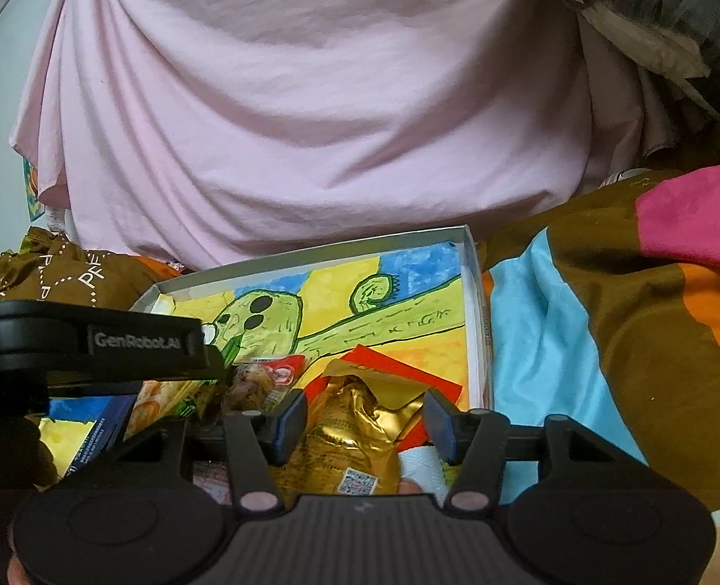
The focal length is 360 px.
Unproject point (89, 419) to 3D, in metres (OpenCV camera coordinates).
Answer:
(-0.255, 0.115, 0.250)

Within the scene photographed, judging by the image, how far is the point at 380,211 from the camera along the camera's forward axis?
352 mm

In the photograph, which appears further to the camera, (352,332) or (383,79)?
(383,79)

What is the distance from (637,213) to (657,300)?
67 mm

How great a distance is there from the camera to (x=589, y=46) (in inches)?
11.38

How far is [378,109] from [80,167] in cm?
48.4

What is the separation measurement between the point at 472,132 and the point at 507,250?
14.7cm

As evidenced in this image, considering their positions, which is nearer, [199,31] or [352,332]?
[352,332]

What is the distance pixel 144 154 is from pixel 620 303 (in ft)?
1.772

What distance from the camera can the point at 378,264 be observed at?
0.303 metres

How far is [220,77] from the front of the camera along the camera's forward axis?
14.91 inches

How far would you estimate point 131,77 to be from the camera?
399mm

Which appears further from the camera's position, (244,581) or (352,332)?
(352,332)

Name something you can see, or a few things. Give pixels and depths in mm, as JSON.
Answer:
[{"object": "gold packet", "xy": [347, 439], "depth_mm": 152}]

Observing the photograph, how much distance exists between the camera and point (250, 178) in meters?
0.385

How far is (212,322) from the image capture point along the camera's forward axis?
33.2 centimetres

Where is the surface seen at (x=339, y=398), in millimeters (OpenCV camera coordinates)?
(-11, 54, 177)

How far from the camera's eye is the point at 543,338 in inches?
7.56
